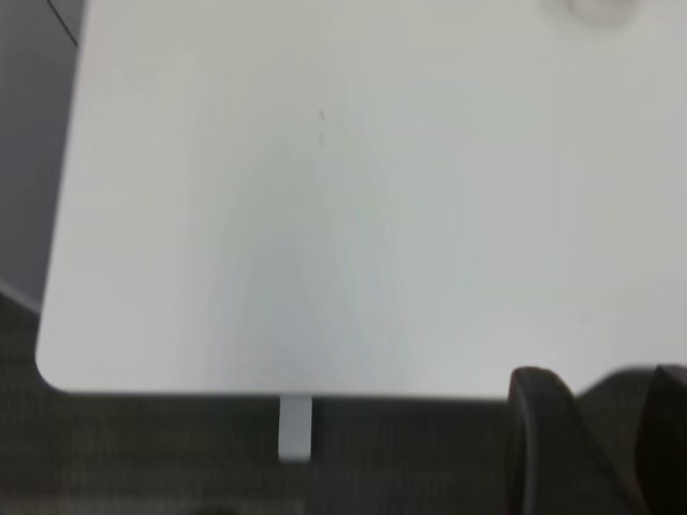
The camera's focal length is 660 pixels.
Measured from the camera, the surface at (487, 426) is 1.35 meters away.
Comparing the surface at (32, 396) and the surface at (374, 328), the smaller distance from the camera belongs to the surface at (374, 328).
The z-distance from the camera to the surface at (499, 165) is 0.56 meters.
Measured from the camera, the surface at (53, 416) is 1.38 meters away.
